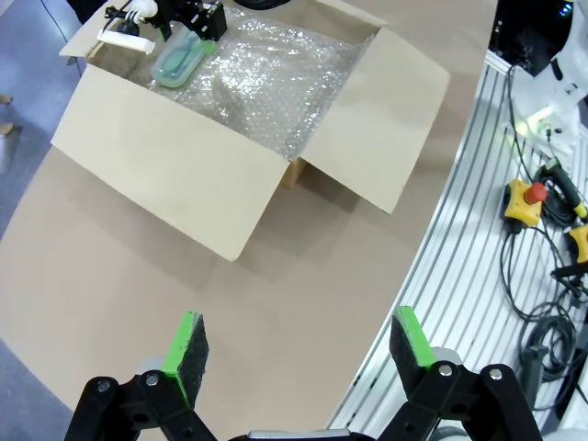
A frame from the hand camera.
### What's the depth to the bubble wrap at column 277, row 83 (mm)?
Maybe 479 mm.

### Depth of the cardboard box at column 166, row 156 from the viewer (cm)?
I'd say 36.7 cm.

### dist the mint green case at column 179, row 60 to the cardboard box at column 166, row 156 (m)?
0.206 m or so.

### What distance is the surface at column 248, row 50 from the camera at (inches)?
It's about 19.3 in away.

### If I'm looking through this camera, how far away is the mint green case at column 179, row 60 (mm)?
About 462 mm.

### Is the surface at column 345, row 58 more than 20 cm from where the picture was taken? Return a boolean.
true

